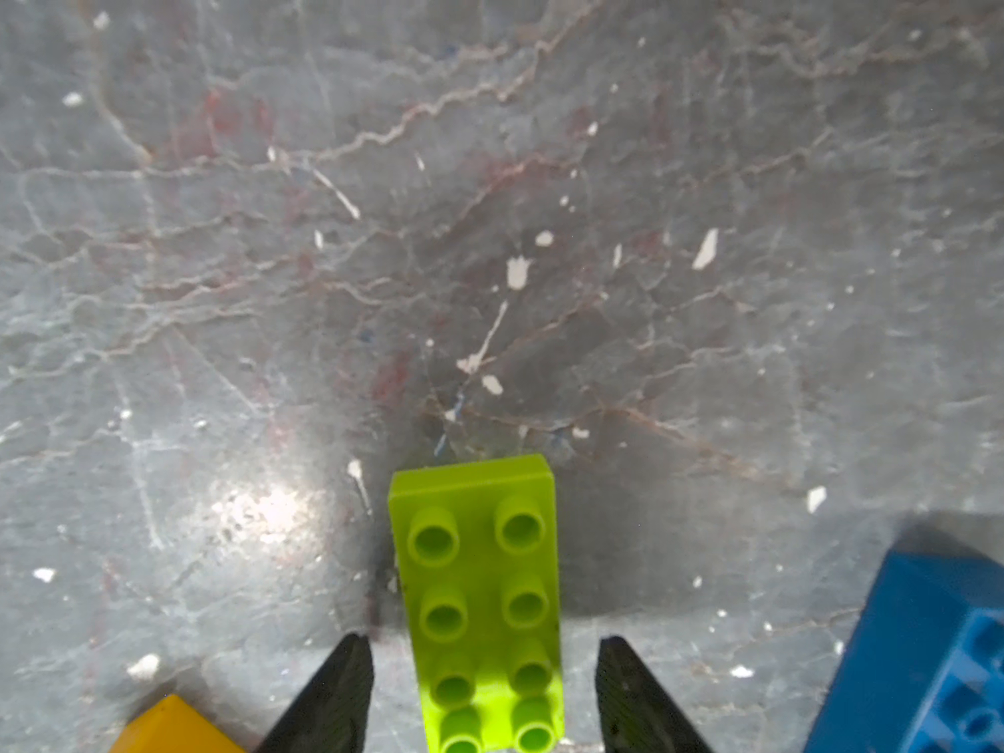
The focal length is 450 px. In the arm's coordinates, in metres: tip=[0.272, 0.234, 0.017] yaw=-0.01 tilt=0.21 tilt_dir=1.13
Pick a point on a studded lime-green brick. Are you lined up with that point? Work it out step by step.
Studded lime-green brick: at (478, 554)
Where the gripper would land: (495, 655)
Error right in the picture: about -0.004 m
Error up in the picture: about 0.026 m
Picture right, in the arm's axes = (cos(yaw), sin(yaw)) = (cos(-0.01), sin(-0.01)) = (1.000, -0.010)
Picture up, in the arm's axes = (-sin(yaw), cos(yaw)) = (0.010, 1.000)
Move = error right * picture right + error up * picture up = -0.004 * (1.000, -0.010) + 0.026 * (0.010, 1.000) = (-0.004, 0.026) m
Goal = tip + move = (0.272, 0.234) + (-0.004, 0.026) = (0.268, 0.260) m
Distance to move = sqrt((-0.004)^2 + 0.026^2) = 0.026 m
Lined up (within 0.02 m)? 0.026 >= 0.02, so no
